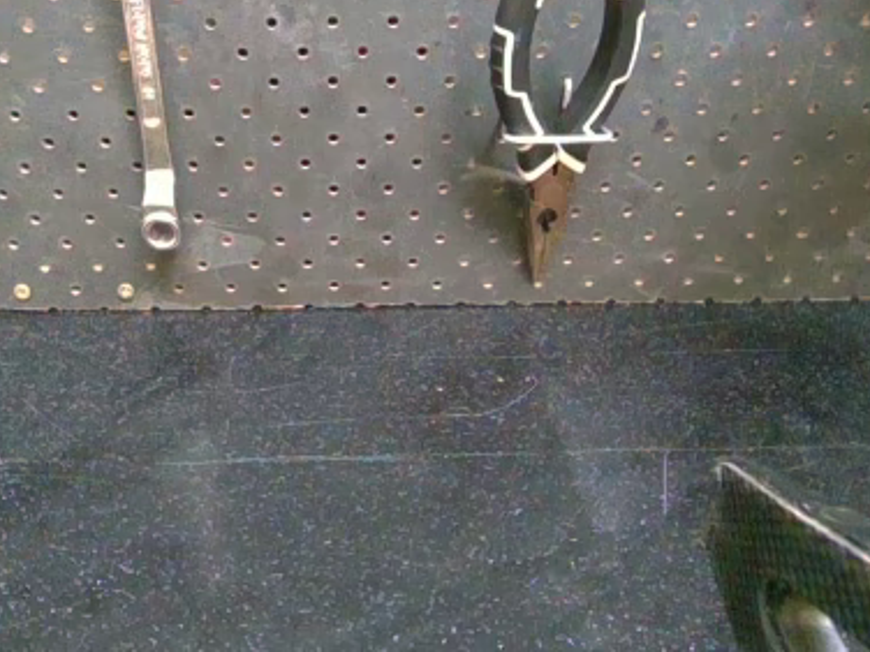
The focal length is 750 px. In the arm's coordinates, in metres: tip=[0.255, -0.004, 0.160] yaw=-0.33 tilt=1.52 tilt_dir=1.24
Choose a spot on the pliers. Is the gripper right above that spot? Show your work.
Pliers: at (602, 70)
Going straight down, the gripper lands: below the picture
Error right in the picture ≈ 0.096 m
Error up in the picture ≈ 0.233 m
Picture right, in the arm's axes = (cos(yaw), sin(yaw)) = (cos(-0.33), sin(-0.33)) = (0.946, -0.324)
Picture up, in the arm's axes = (-sin(yaw), cos(yaw)) = (0.324, 0.946)
Move = error right * picture right + error up * picture up = 0.096 * (0.946, -0.324) + 0.233 * (0.324, 0.946) = (0.166, 0.189) m
Goal = tip + move = (0.255, -0.004) + (0.166, 0.189) = (0.421, 0.185) m
Length of the move = sqrt(0.166^2 + 0.189^2) = 0.252 m
Lined up (within 0.02 m)? 0.252 >= 0.02, so no
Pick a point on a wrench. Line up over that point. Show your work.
Wrench: at (133, 31)
Going straight down, the gripper lands: below the picture
Error right in the picture ≈ -0.096 m
Error up in the picture ≈ 0.241 m
Picture right, in the arm's axes = (cos(yaw), sin(yaw)) = (cos(-0.33), sin(-0.33)) = (0.946, -0.324)
Picture up, in the arm's axes = (-sin(yaw), cos(yaw)) = (0.324, 0.946)
Move = error right * picture right + error up * picture up = -0.096 * (0.946, -0.324) + 0.241 * (0.324, 0.946) = (-0.013, 0.259) m
Goal = tip + move = (0.255, -0.004) + (-0.013, 0.259) = (0.242, 0.255) m
Length of the move = sqrt((-0.013)^2 + 0.259^2) = 0.259 m
Lined up before moving (within 0.02 m)? 0.259 >= 0.02, so no
